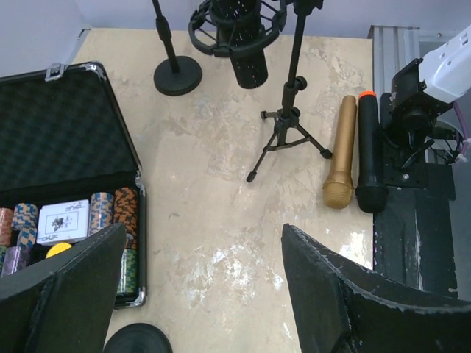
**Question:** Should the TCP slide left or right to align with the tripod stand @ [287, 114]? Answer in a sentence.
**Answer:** The lateral correction needed for the tripod stand @ [287, 114] is to the right.

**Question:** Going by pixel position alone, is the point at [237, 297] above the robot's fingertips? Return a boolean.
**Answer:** False.

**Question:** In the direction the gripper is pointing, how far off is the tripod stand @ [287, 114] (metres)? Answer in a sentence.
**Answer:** The remaining forward travel before the fingers are even with the tripod stand @ [287, 114] is 0.332 metres.

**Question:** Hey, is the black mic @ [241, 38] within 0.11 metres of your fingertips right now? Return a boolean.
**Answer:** False

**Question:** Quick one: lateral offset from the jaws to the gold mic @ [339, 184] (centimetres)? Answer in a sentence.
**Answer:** Measured sideways from the fingers, the position of the gold mic @ [339, 184] is 20.1 centimetres right.

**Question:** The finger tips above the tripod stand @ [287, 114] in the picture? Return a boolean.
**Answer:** False.

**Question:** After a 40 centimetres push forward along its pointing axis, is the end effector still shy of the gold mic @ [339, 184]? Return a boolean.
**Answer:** False

